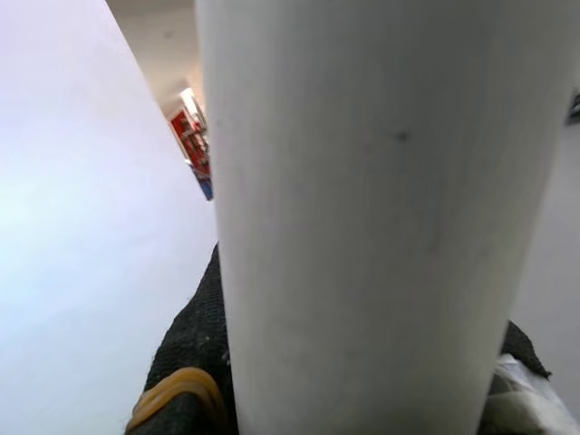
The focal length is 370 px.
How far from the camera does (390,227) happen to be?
0.050 meters

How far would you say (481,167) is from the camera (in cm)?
4.9

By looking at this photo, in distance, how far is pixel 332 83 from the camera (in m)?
0.046

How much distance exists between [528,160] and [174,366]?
0.063 meters

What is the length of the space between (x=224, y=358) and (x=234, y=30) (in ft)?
0.170

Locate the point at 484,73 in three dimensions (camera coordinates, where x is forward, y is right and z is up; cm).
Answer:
(4.4, 2.4, 1.7)

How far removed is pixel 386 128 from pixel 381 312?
2.6 centimetres

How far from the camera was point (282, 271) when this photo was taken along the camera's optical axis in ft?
0.182

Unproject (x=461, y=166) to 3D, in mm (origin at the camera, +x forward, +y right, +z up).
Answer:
(48, 23, 7)

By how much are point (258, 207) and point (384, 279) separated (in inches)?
0.83

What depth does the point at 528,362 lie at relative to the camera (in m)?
0.065

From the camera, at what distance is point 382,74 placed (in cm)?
4.5

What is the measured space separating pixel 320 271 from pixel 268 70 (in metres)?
0.029

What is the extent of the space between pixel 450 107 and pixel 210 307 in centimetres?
5.2

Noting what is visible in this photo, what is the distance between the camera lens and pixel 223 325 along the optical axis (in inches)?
2.58

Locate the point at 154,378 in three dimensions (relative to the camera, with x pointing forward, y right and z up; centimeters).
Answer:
(6.0, -2.2, -2.7)

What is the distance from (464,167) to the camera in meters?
0.048

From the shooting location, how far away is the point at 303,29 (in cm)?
4.5
